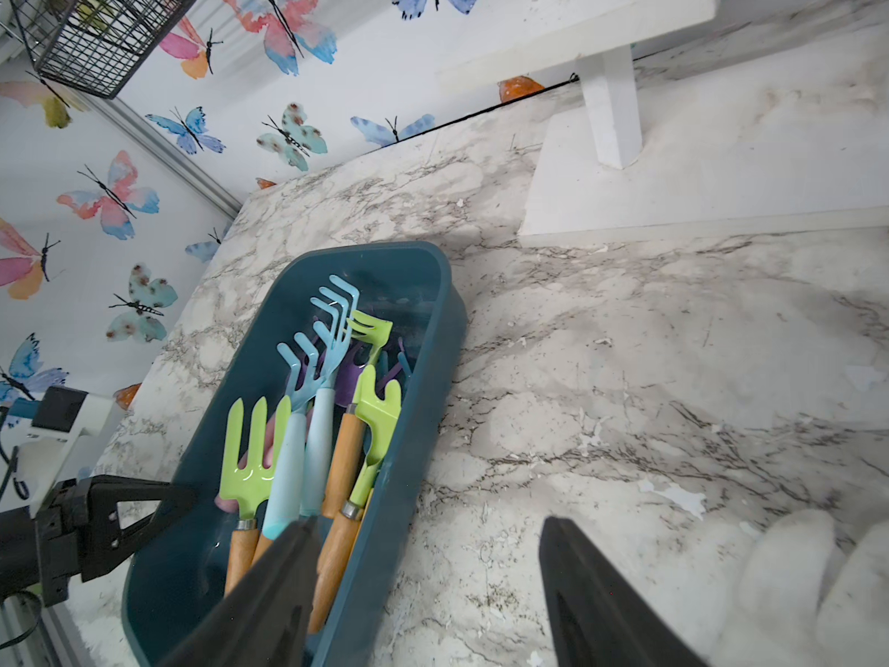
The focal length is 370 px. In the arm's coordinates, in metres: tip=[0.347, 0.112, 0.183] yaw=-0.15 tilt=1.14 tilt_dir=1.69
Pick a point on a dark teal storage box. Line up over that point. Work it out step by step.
Dark teal storage box: pixel (399, 274)
Going straight down, the gripper lands at: (570, 581)
Offset right in the picture ≈ -0.101 m
Offset up in the picture ≈ 0.240 m
Picture right, in the arm's axes = (cos(yaw), sin(yaw)) = (cos(-0.15), sin(-0.15)) = (0.989, -0.149)
Picture up, in the arm's axes = (-sin(yaw), cos(yaw)) = (0.149, 0.989)
Move = offset right * picture right + offset up * picture up = -0.101 * (0.989, -0.149) + 0.240 * (0.149, 0.989) = (-0.064, 0.252) m
Goal = tip + move = (0.347, 0.112) + (-0.064, 0.252) = (0.283, 0.364) m
Length of the move = sqrt((-0.064)^2 + 0.252^2) = 0.260 m
Already lined up (within 0.02 m)? 0.260 >= 0.02, so no
